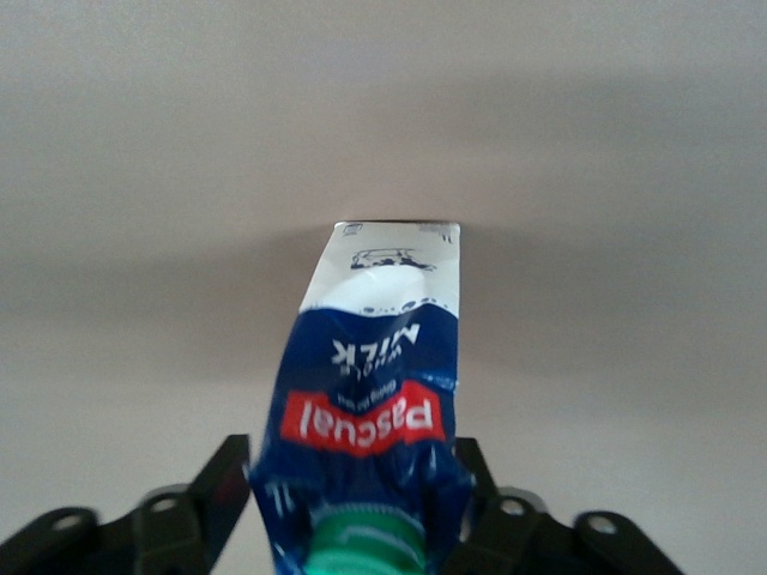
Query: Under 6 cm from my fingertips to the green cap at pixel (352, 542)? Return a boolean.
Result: true
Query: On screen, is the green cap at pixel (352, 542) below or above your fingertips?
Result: below
